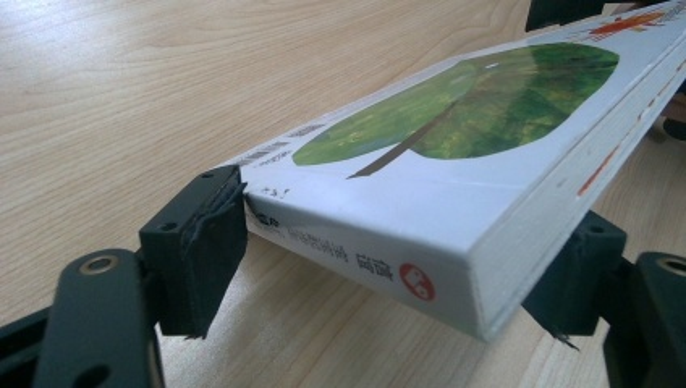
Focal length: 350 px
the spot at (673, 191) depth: 0.22 m
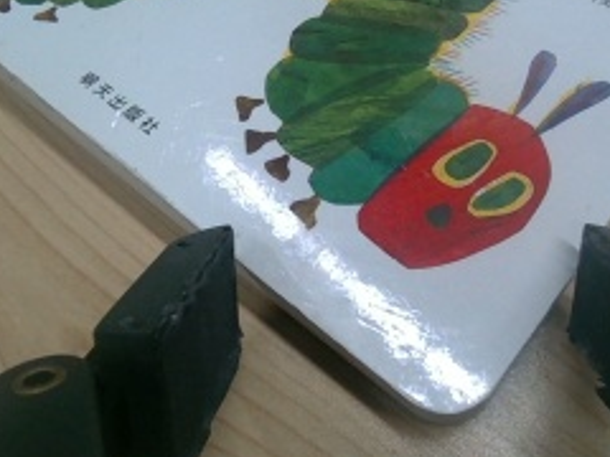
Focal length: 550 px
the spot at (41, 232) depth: 0.13 m
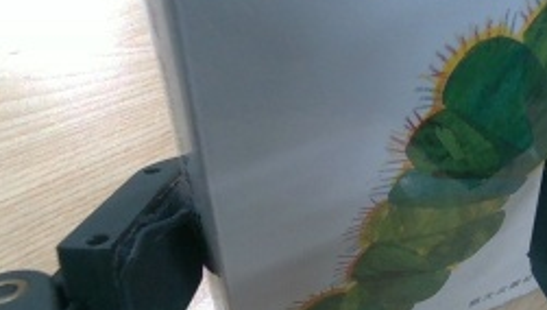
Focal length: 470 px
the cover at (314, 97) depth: 0.06 m
